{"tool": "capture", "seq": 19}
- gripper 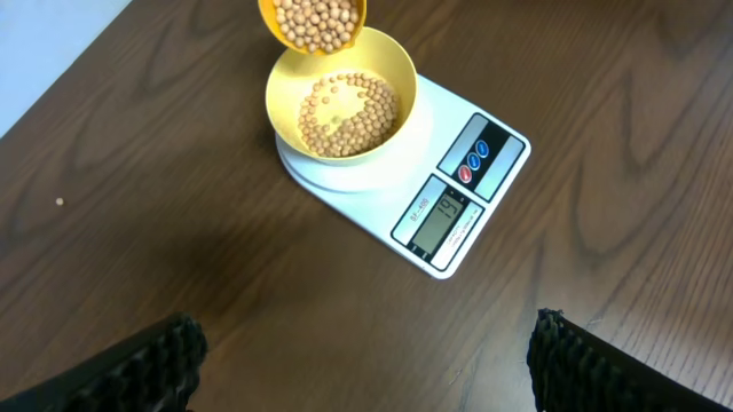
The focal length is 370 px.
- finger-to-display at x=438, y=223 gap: 9.0 inches
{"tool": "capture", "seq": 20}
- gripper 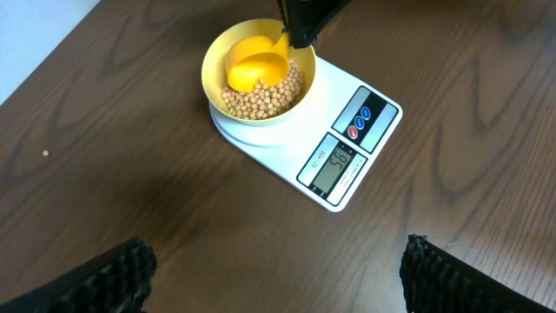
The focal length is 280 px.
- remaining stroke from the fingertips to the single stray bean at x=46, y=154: 10.3 inches
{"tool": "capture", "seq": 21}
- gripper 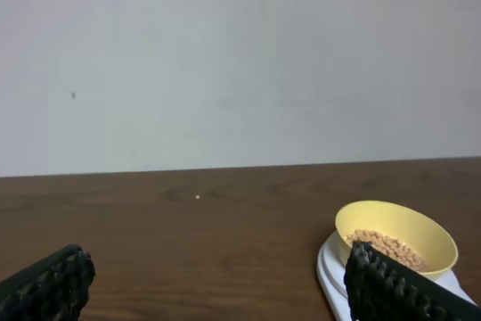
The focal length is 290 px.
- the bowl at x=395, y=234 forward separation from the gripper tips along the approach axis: 8.3 inches
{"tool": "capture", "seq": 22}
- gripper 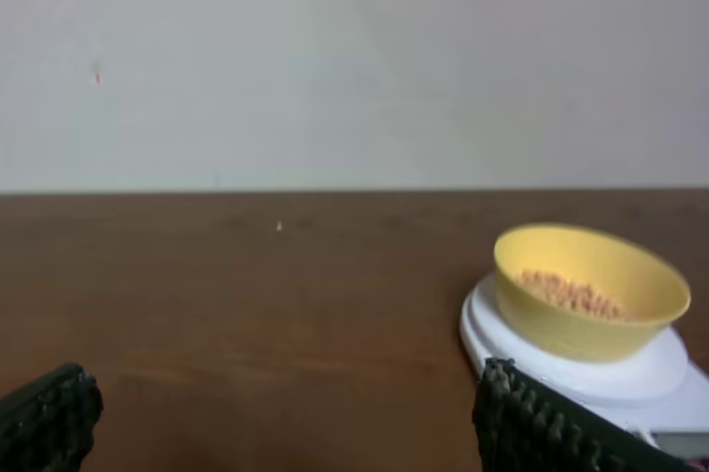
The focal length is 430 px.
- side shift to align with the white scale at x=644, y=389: 8.9 inches right
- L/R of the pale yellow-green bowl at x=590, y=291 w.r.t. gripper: Right
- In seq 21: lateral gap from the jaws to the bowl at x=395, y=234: 8.6 inches right
